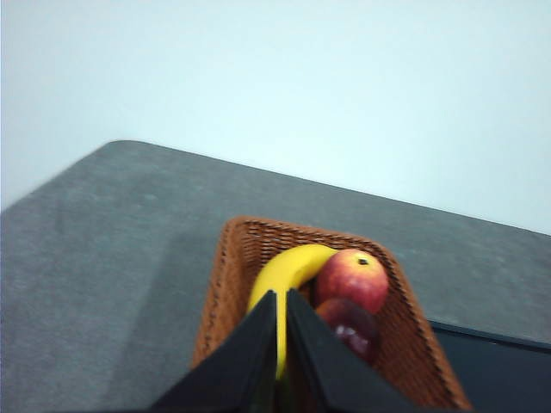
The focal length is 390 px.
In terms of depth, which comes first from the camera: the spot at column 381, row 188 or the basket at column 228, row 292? The basket at column 228, row 292.
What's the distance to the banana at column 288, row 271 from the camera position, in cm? 39.4 cm.
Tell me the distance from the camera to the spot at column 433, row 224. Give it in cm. 74.7 cm.
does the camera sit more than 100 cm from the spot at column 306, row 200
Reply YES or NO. NO.
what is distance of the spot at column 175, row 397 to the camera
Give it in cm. 7.0 cm.
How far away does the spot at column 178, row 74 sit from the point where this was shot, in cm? 70.4 cm.
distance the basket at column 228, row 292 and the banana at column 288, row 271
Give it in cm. 7.4 cm.
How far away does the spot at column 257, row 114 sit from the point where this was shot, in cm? 73.8 cm.
